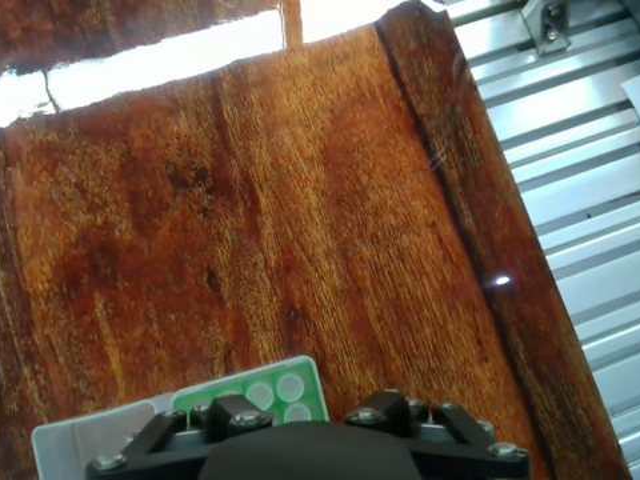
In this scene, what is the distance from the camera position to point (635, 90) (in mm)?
539

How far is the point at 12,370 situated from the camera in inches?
18.70

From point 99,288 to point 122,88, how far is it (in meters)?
0.170

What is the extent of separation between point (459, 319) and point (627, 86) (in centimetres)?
26.1

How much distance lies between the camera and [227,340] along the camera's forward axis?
48.8 cm

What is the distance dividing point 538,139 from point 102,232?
380 millimetres

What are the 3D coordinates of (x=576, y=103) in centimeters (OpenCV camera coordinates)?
(22.8, -12.1, 53.6)

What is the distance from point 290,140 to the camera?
0.515 meters

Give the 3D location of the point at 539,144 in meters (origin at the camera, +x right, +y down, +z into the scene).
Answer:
(0.192, -0.083, 0.528)

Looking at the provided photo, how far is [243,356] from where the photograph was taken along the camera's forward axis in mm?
486

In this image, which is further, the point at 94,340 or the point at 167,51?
the point at 167,51

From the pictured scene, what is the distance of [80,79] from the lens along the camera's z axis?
20.16 inches

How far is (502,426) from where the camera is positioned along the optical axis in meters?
0.491

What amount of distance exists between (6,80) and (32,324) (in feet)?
0.677

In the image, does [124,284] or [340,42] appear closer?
[124,284]

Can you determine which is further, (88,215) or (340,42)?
(340,42)

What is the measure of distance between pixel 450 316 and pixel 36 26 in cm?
42.9

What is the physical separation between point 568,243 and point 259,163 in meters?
0.273

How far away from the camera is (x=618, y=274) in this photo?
51.5cm

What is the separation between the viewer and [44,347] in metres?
0.479

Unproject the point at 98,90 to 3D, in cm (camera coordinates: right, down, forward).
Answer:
(-18.8, -12.7, 51.2)
